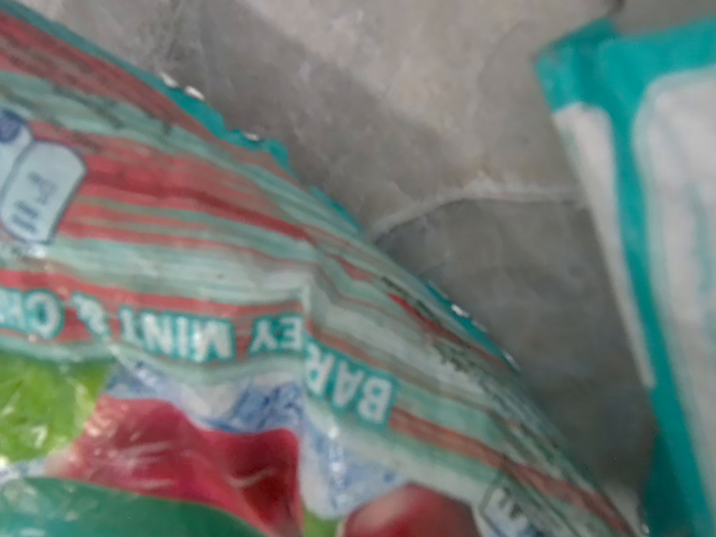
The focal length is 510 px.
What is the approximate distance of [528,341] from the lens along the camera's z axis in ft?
0.27

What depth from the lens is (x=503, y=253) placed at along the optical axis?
0.08 m

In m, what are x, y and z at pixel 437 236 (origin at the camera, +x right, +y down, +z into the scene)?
(0.013, -0.005, 0.083)

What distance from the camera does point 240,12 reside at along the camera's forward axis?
85mm

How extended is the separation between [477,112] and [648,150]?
0.03 m

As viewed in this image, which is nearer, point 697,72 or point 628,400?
point 697,72

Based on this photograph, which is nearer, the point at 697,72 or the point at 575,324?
the point at 697,72

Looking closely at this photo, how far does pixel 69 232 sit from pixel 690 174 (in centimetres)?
7.0

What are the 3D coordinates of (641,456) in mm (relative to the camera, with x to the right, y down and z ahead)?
(46, 28, 81)

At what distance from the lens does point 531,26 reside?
7.0 cm

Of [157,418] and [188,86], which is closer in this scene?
[157,418]

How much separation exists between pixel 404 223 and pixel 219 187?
30 mm

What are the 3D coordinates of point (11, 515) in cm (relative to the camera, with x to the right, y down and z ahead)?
(-4.9, 3.3, 7.1)

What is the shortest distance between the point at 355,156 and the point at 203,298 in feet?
0.11

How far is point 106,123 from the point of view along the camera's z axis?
70mm

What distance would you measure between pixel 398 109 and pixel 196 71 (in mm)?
38

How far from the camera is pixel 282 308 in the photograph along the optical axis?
6.6 centimetres

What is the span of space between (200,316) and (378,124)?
0.129 feet

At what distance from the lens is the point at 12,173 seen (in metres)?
0.07

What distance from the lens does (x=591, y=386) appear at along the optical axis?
0.264ft

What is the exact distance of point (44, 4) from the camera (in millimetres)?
99
